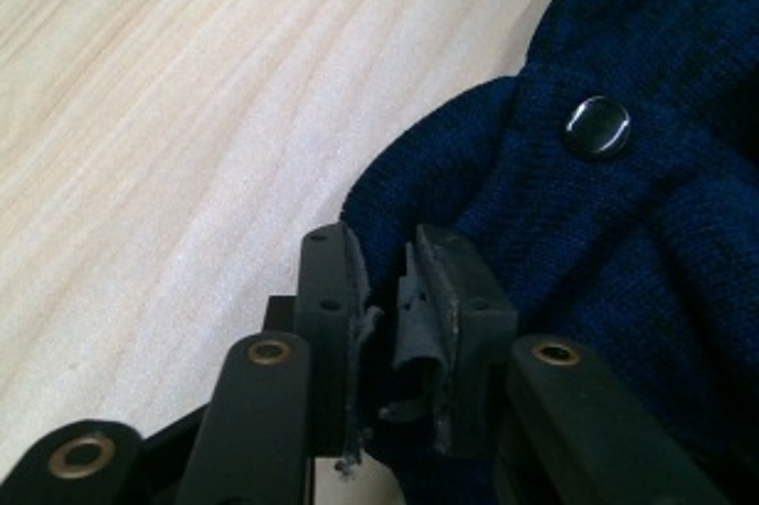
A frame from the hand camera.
<question>Do you know how wide the dark button is?</question>
<answer>11 mm</answer>
<question>Guess how far the dark button is from the lens.</question>
<answer>92 mm</answer>
